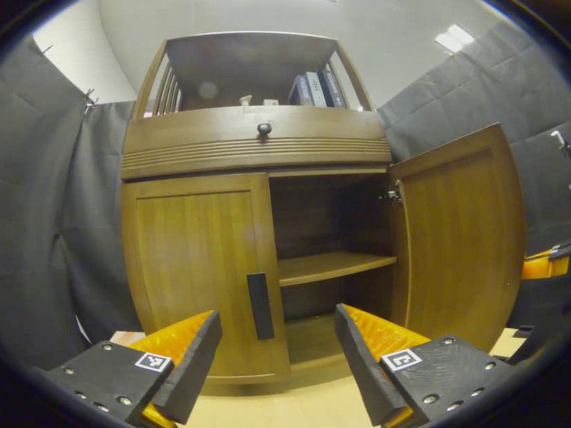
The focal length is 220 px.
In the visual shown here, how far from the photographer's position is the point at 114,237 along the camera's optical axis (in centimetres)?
77.0

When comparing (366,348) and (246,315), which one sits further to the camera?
(246,315)

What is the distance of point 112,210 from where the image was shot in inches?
31.16

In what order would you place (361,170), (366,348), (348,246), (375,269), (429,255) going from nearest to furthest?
1. (366,348)
2. (429,255)
3. (361,170)
4. (375,269)
5. (348,246)

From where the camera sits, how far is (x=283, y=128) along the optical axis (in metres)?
0.423

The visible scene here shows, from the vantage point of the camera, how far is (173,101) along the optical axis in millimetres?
693

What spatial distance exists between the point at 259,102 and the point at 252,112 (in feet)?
1.735

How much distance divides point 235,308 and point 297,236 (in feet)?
1.460

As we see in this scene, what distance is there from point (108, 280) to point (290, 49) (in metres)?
1.349

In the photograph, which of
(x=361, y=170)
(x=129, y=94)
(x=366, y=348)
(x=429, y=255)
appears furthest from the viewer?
(x=129, y=94)

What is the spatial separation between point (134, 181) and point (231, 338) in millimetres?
410

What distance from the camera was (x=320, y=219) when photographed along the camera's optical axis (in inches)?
31.97

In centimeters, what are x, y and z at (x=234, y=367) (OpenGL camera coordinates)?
(-11.1, -40.3, -37.8)

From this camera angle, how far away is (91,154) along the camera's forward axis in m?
0.757

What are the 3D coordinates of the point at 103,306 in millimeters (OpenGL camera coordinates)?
(-822, -498, -658)

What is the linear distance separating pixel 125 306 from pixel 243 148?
0.966 meters

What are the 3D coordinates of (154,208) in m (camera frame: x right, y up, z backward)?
(-0.241, 0.008, -0.354)

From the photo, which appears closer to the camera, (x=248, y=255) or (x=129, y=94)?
(x=248, y=255)

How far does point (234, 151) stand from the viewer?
39.6 cm

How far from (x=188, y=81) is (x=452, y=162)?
994mm

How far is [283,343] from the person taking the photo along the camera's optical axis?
1.324 feet

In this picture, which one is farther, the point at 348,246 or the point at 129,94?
the point at 129,94

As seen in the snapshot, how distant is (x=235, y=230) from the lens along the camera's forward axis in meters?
0.390
